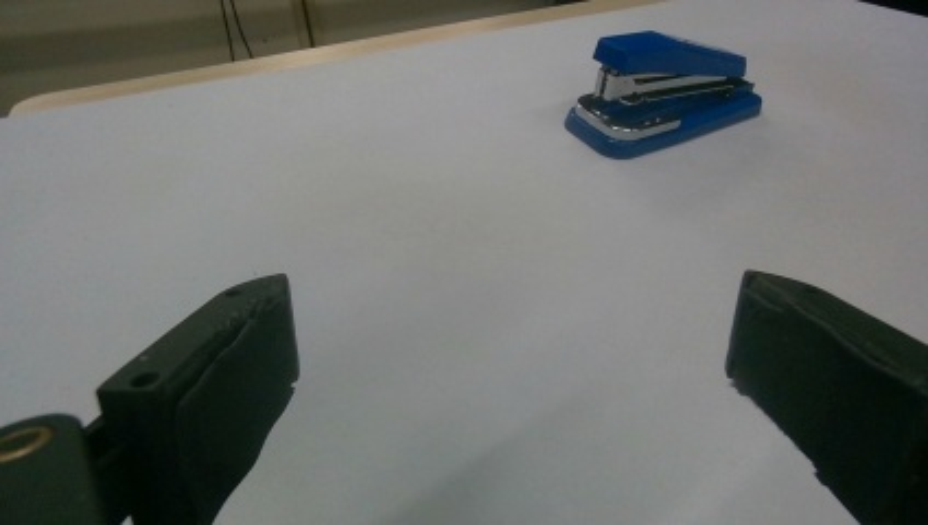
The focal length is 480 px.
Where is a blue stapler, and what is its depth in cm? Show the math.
Pixel: (670, 92)
Opposite edges: (570, 112), (742, 59)
Span in pixels = √((742 - 570)² + (112 - 59)²) = 180 px
Physical span ≈ 11.3 cm
Depth = focal length · physical span / span in pixels = 480 · 11.3 / 180 = 30.1 cm
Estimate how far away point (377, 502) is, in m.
0.141
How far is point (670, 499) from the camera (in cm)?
14.2
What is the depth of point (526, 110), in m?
0.324
